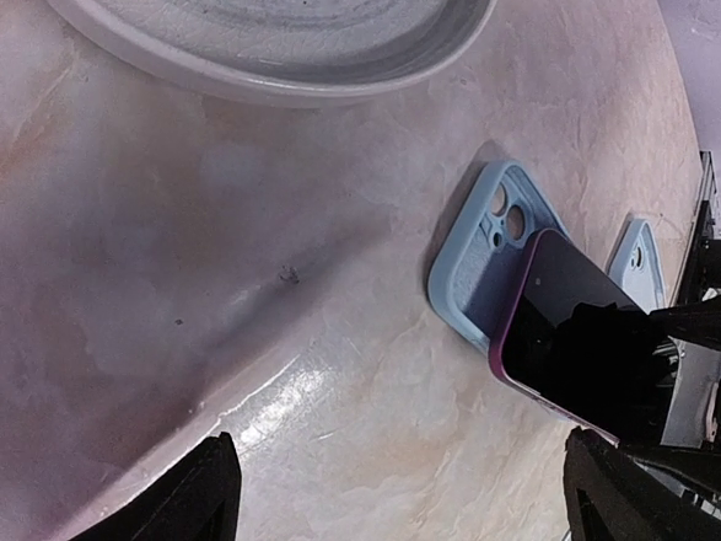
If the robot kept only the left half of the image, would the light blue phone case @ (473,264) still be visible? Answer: no
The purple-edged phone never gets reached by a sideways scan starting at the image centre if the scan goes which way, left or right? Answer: left
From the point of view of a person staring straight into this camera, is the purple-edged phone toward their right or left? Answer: left
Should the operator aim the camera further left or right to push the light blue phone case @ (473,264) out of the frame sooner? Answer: left
